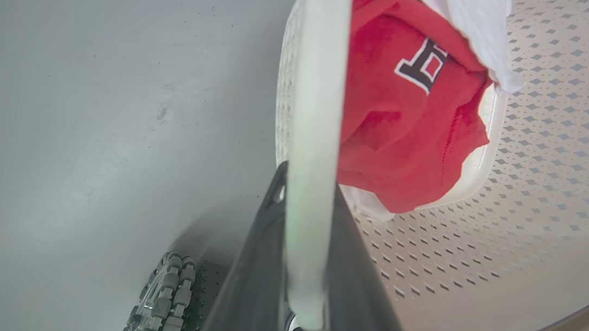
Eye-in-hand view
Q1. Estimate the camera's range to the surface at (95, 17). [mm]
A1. The camera is 379mm from the surface at (95, 17).

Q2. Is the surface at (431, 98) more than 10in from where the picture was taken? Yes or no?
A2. no

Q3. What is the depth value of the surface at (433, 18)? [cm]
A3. That's 15.1cm.

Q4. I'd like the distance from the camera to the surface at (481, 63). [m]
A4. Close to 0.173m.

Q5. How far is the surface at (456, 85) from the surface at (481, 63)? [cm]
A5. It's about 2.2cm.

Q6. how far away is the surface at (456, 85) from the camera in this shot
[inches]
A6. Estimated at 7.0in.

